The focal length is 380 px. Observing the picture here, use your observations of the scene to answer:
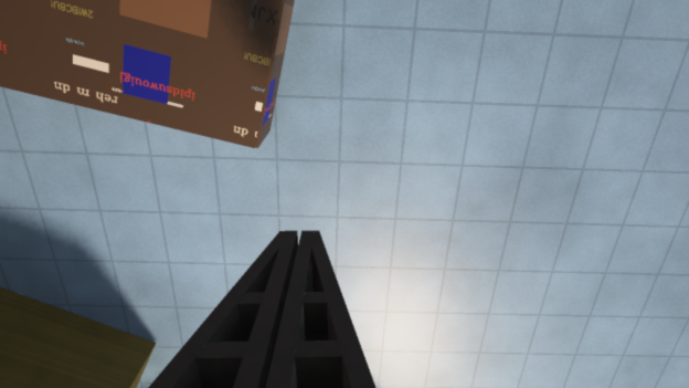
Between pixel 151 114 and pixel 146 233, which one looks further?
pixel 146 233

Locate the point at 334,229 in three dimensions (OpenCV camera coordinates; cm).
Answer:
(-0.5, 1.6, 17.7)

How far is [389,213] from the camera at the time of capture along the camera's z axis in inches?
6.88

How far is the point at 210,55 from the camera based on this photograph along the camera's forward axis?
0.401 ft

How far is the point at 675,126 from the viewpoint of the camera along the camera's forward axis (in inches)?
6.33

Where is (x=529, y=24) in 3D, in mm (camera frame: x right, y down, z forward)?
(70, -64, 145)

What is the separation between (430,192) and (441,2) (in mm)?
76

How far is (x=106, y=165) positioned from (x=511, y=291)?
0.20 m

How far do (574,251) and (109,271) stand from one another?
22.4 cm

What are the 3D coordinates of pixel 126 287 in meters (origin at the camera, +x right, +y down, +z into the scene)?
(-0.107, 0.046, 0.189)

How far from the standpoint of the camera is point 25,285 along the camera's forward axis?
18.7 cm

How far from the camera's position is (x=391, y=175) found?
6.59 inches

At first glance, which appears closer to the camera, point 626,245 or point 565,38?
point 565,38

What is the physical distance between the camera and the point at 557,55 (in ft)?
0.49

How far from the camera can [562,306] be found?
197 millimetres

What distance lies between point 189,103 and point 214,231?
0.07 metres

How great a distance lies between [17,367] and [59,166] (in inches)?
3.39

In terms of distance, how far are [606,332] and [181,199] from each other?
0.23 meters

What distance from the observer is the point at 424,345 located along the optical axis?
0.21 meters

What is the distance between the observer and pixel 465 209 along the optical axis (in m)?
0.17
